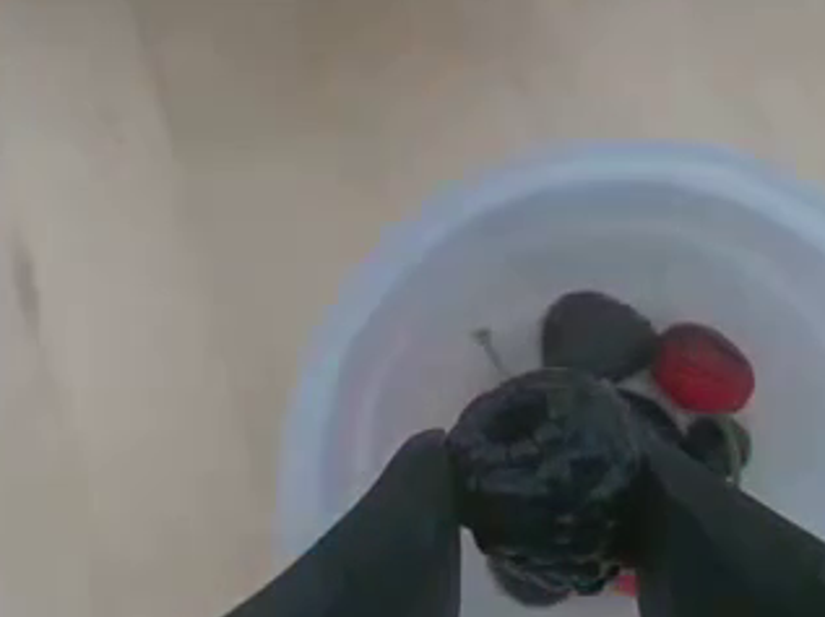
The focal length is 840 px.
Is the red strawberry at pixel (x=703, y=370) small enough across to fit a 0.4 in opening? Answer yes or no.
No.
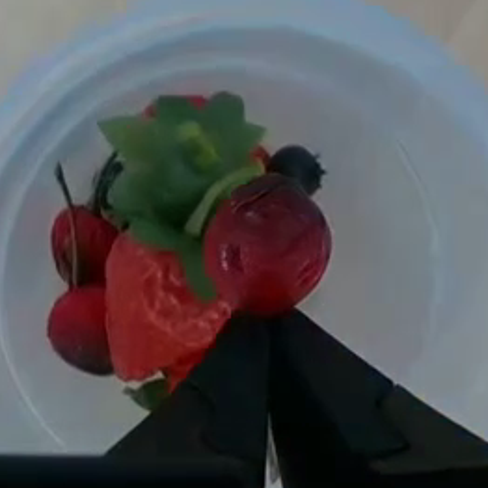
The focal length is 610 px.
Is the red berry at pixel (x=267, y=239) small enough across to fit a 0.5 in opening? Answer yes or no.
No.
